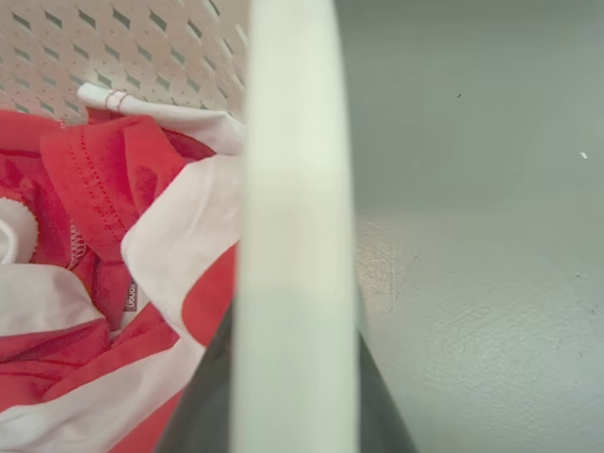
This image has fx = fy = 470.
Find the real distance, not the image one, between pixel (123, 164) and pixel (138, 370). Use cm.
Approx. 7.7 cm
In this image, is pixel (416, 389) over 10 cm away from the camera? (yes/no)
Yes
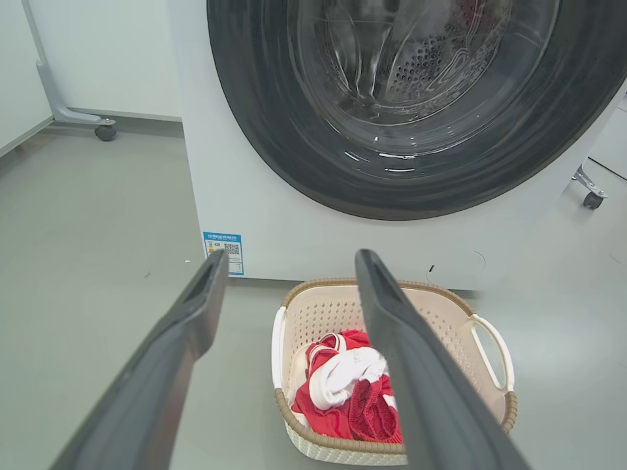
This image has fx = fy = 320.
Find the real distance, not the image one, between pixel (241, 195) and the laundry basket @ (321, 446). Use cm.
Approx. 36.1 cm
In this image, is the laundry basket @ (321, 446) over 17 cm away from the camera? (yes/no)
Yes
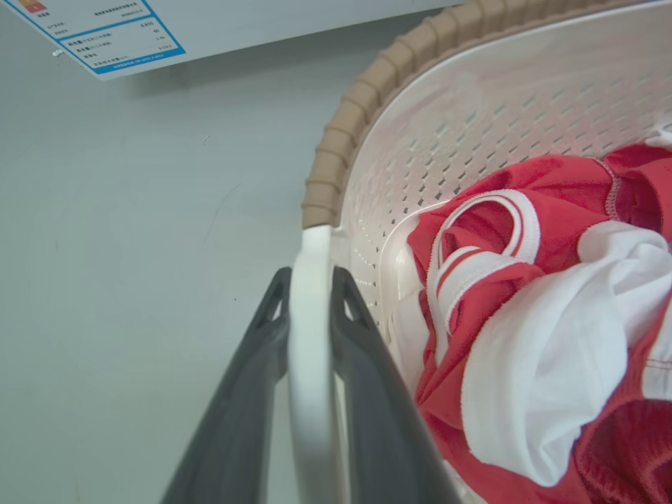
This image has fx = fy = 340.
Find the real distance, not the image one, between pixel (517, 330) and the blue-edged label @ (99, 36). Use cm.
Approx. 28.1 cm
In this image, is the blue-edged label @ (99, 36) over 13 cm away from the camera? (yes/no)
Yes
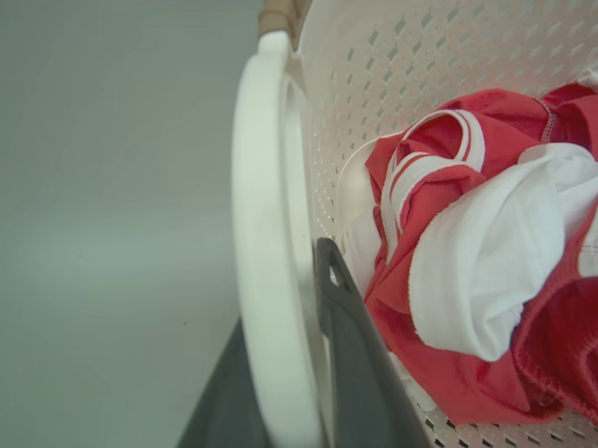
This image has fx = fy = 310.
Find the real distance, not the image one, between pixel (365, 78) and the perforated cream wall @ (402, 50). Use cm.
Approx. 2.4 cm
In this image, is the perforated cream wall @ (402, 50) over 30 cm away from the camera? (yes/no)
No
